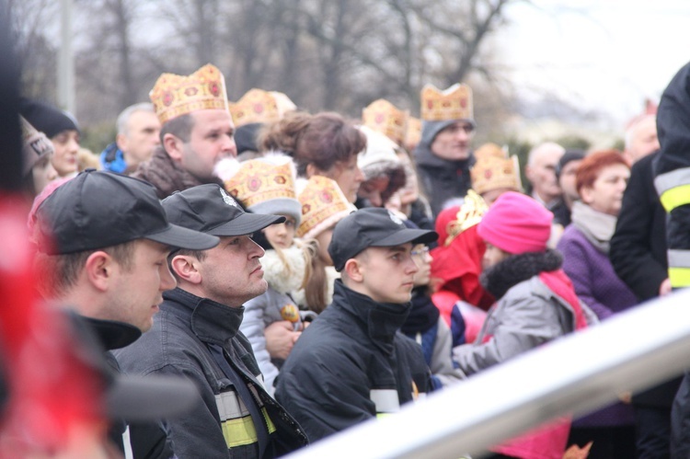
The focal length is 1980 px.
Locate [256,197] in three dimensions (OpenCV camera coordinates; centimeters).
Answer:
(-42, -15, 934)

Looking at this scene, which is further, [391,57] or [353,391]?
[391,57]

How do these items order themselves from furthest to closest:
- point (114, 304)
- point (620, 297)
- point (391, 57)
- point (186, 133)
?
point (391, 57)
point (620, 297)
point (186, 133)
point (114, 304)

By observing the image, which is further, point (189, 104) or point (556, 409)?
point (189, 104)

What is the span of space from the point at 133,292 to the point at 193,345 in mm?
1298

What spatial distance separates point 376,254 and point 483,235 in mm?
3020

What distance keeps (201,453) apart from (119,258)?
3.34 ft

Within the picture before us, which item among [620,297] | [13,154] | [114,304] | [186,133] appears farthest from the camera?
[620,297]

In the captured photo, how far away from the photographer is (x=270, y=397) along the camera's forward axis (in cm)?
631

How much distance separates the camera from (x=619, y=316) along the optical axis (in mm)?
2012

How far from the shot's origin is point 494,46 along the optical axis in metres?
46.2

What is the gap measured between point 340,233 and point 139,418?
6506 millimetres

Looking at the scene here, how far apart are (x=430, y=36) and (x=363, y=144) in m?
34.4

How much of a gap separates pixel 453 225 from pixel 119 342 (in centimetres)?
799

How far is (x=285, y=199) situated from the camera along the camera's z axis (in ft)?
30.9

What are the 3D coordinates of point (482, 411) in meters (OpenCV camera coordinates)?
(0.13, 0.17, 1.90)

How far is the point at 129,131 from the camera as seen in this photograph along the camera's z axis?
1393cm

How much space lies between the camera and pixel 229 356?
644cm

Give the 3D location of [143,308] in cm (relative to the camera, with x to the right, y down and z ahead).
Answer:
(-49, 19, 482)

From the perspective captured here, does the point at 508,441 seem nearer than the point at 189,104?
Yes

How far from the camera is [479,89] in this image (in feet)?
153

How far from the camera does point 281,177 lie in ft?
31.2

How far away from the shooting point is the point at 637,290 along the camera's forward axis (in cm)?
1115
